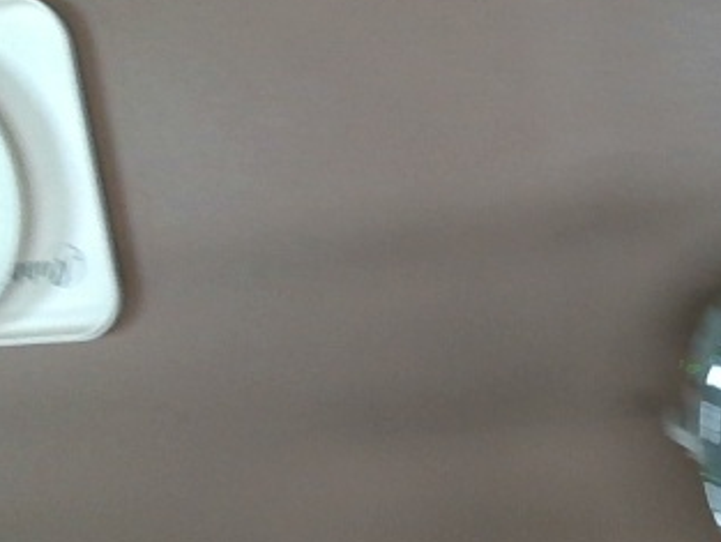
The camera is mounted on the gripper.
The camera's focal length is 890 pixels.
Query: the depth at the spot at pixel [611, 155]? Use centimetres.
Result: Approximately 48.5 cm.
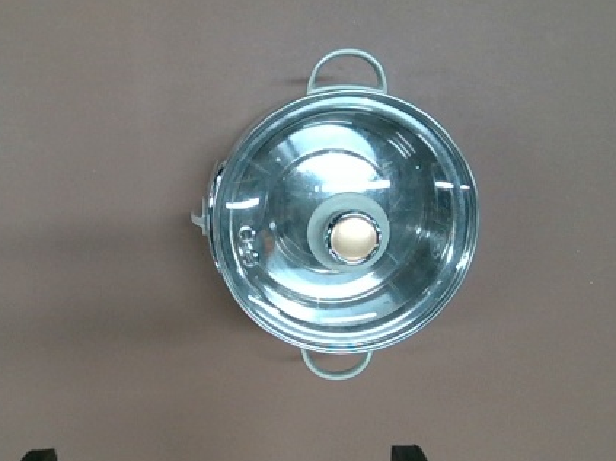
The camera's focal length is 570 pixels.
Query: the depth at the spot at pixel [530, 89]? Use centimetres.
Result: Approximately 63.5 cm.
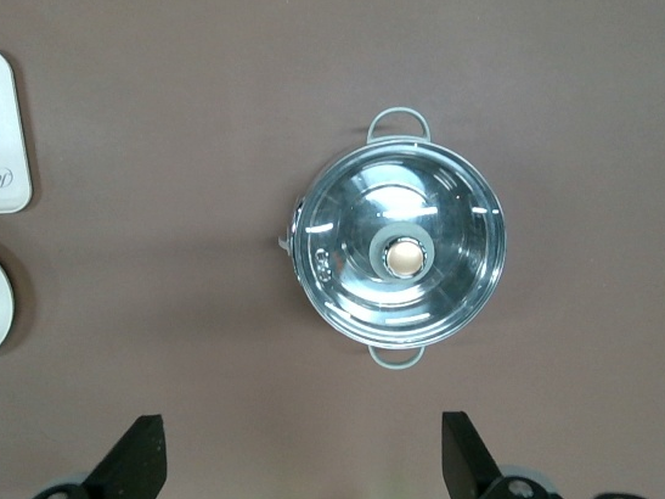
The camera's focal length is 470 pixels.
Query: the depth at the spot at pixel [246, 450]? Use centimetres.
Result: Approximately 72.6 cm.
